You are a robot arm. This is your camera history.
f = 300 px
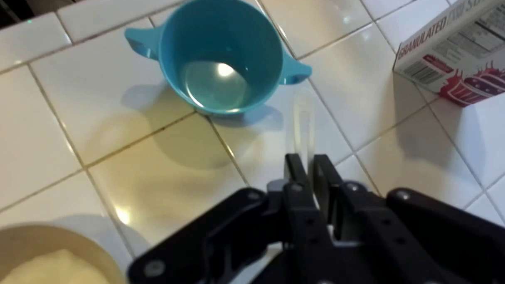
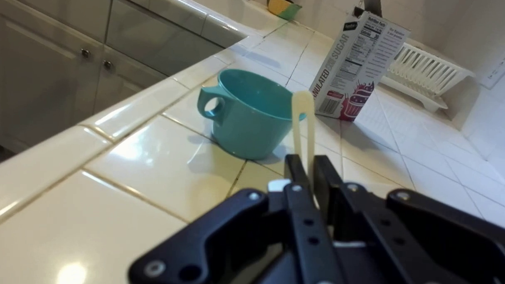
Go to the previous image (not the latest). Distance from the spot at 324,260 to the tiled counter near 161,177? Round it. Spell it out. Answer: Twenty-one centimetres
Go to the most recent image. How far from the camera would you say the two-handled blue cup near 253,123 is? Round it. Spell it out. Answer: Twenty-seven centimetres
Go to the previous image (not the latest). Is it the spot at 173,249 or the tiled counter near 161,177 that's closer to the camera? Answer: The spot at 173,249
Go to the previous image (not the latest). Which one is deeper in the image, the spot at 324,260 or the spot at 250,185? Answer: The spot at 250,185
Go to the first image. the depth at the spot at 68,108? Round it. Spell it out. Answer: Twenty-six centimetres
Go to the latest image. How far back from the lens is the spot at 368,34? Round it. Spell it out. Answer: Forty-four centimetres
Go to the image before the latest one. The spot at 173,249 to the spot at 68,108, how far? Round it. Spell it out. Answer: Twenty-three centimetres
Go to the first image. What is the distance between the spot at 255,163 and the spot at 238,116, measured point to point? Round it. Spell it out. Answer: Five centimetres
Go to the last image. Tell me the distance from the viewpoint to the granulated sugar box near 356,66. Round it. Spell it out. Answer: Forty-six centimetres
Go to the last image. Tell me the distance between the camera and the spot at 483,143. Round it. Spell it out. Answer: Seventy-three centimetres
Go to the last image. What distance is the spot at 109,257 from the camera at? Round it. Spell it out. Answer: Seventeen centimetres
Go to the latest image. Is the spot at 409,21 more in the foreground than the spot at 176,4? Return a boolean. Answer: False
